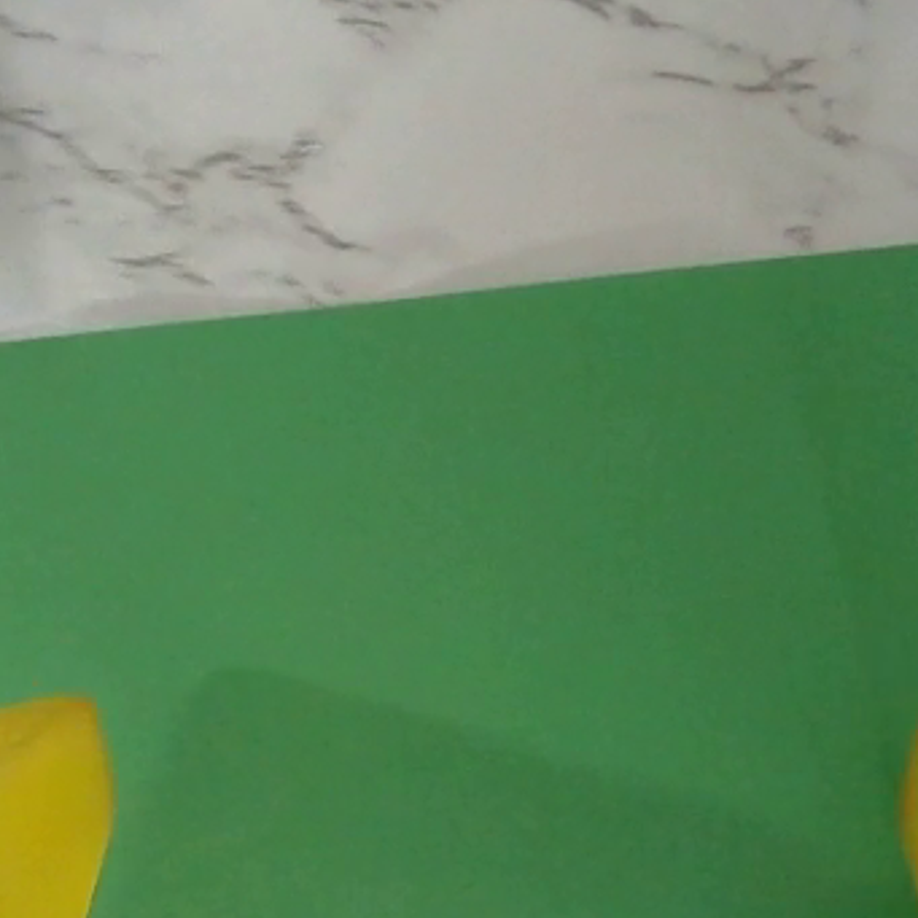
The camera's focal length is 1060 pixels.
Input: Find the gripper displacement, left-right and up-down in the camera view, that aligns it with the paper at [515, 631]. (in centimeters)
Output: Move 0.0 cm to the right and 0.7 cm up to align with the paper.
Input: how far ahead along the gripper direction is the paper
(in centimeters)
Output: 0.9 cm in the pointing direction.
